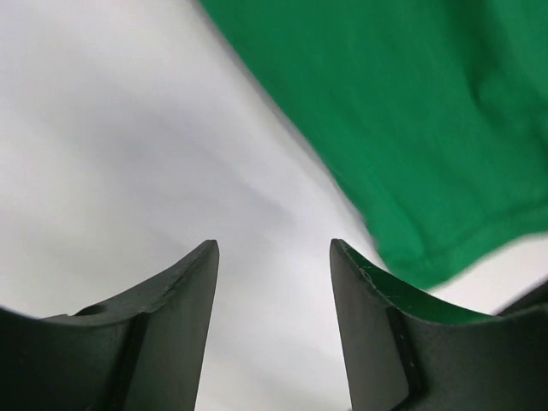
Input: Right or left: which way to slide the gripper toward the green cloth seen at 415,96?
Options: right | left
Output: right
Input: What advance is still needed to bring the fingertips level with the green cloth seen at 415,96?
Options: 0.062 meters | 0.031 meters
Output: 0.062 meters
